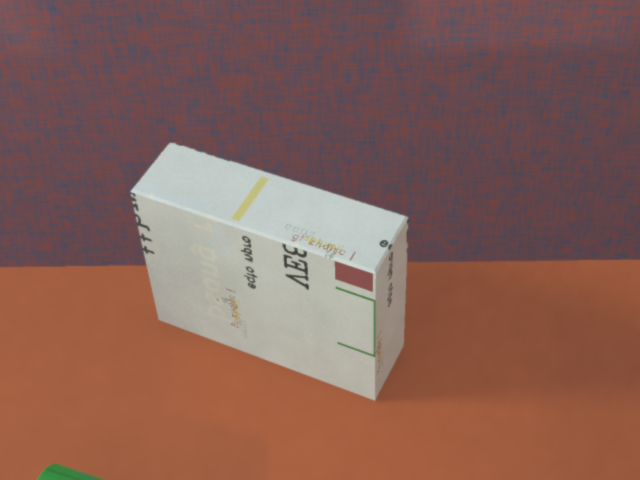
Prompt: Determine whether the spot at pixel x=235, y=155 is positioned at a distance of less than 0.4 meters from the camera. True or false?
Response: False.

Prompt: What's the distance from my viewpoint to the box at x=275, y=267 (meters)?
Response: Roughly 0.36 meters.

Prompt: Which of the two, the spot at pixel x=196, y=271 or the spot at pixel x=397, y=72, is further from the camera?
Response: The spot at pixel x=397, y=72.

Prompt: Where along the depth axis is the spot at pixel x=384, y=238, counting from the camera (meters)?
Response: Roughly 0.35 meters.

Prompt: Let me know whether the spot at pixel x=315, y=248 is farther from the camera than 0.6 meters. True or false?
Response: False.

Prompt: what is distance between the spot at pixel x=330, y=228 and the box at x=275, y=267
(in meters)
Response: Roughly 0.02 meters.

